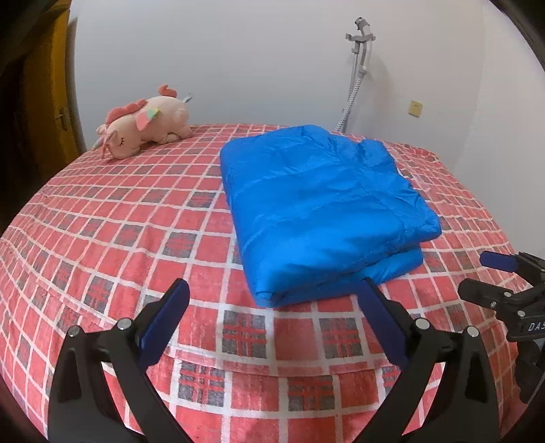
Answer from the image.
If you stretched a string from the hose at column 356, row 75 straight to the spot at column 274, row 296, how long would it be in cm? Number only.
=> 98.6
What's the distance between the pink plush unicorn at column 143, row 126 and the red checked bed at column 119, row 232 in cm? Number only.
=> 34.6
Q: distance between the spot at column 307, row 397 and the blue padded jacket at column 320, row 208 in cm? Number only.
=> 17.4
Is the spot at column 386, row 364 nearer than 30 cm to the camera or not?
=> Yes.
The spot at column 149, row 194 — depth in cm? Number only.
=> 33.9
Is the blue padded jacket at column 320, row 208 further back in the scene than the red checked bed at column 119, row 232?
=> No.
From where this photo was taken, how far away is the hose at column 356, row 75 in cm? Number only.
=> 71.4
Is the camera closer to the pink plush unicorn at column 143, row 126 than to the spot at column 307, row 397?
=> No.
